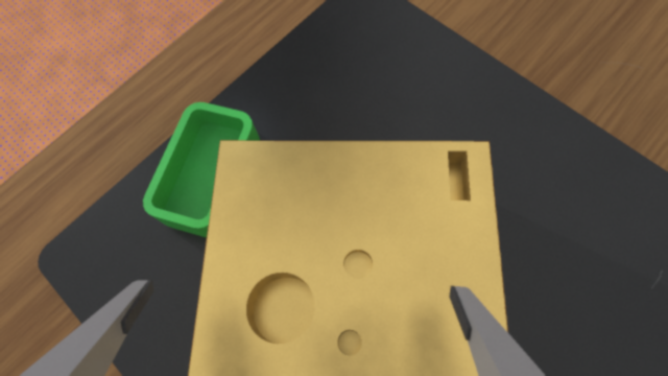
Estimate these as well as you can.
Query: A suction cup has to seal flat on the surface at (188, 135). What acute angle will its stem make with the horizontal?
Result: 0°
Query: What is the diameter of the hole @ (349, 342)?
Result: 1.0 cm
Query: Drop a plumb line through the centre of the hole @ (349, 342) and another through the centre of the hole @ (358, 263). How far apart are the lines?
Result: 3.3 cm
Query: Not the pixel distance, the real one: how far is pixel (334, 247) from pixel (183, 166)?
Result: 13.5 cm
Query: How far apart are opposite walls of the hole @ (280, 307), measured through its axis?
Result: 3.0 cm
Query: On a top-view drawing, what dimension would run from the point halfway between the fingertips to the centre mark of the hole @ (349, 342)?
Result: 2.2 cm
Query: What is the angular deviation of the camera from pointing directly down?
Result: 21°
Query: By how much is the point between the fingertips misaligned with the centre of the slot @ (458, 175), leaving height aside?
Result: 8.8 cm
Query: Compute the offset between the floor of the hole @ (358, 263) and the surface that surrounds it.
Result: 0.5 cm
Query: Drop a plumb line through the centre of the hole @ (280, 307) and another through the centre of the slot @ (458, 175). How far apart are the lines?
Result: 10.1 cm
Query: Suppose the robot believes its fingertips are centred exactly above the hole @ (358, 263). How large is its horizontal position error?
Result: 2.5 cm
